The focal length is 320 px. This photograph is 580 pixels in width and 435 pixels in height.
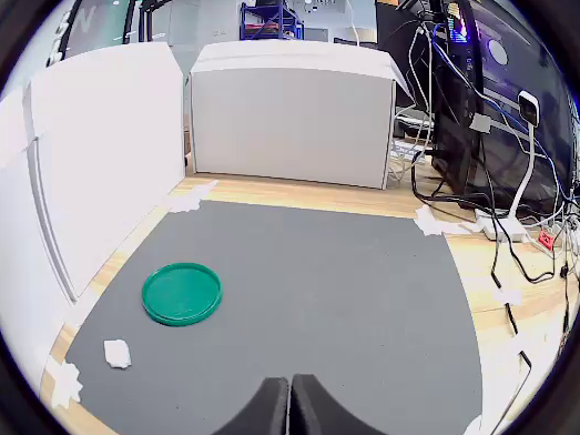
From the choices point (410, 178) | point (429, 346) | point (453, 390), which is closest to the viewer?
point (453, 390)

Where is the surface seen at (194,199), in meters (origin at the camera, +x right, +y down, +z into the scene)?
(-0.144, -0.027, 0.463)

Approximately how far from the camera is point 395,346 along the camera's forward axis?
0.230m

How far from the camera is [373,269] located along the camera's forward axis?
1.066 ft

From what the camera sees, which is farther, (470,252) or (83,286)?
(470,252)

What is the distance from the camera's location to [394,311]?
10.56 inches

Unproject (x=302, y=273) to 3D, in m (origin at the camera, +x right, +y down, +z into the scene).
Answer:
(0.012, 0.057, 0.320)

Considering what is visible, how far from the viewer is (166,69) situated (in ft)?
1.333

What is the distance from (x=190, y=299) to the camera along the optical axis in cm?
27.8

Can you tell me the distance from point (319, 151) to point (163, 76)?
28.2 cm

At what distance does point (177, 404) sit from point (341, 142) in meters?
0.427

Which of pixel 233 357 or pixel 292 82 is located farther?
pixel 292 82

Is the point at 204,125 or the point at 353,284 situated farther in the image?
the point at 204,125

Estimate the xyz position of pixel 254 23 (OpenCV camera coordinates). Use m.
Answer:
(-0.432, -2.405, 3.125)

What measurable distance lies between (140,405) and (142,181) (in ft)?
1.056

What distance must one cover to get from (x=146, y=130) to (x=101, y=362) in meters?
0.325

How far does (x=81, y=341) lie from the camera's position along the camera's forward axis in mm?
203

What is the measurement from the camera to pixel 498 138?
37.8 cm

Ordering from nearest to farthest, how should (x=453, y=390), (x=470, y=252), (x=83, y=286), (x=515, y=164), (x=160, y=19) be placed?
(x=453, y=390) < (x=83, y=286) < (x=470, y=252) < (x=515, y=164) < (x=160, y=19)

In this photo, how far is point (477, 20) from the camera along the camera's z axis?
273mm

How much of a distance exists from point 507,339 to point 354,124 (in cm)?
39.2

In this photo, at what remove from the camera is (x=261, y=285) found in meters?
0.305

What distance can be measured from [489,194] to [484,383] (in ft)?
1.217
